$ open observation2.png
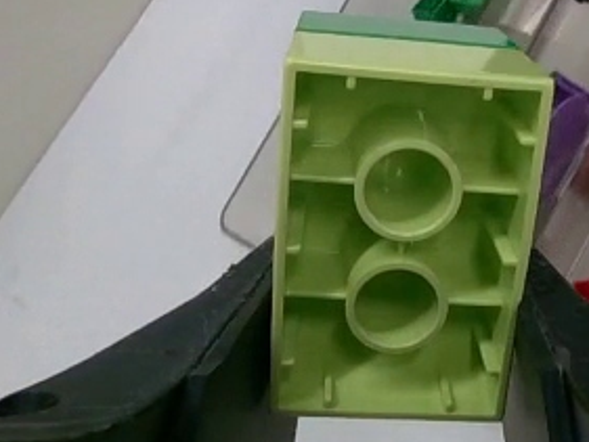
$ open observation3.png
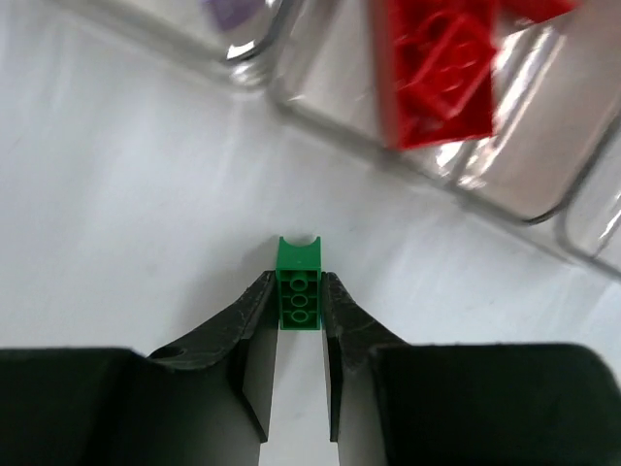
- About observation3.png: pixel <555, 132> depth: 14.8 centimetres
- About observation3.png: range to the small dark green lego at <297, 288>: 13.8 centimetres
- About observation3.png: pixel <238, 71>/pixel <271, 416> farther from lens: Pixel <238, 71>
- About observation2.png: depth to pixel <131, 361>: 9.2 centimetres
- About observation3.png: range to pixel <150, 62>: 13.0 centimetres
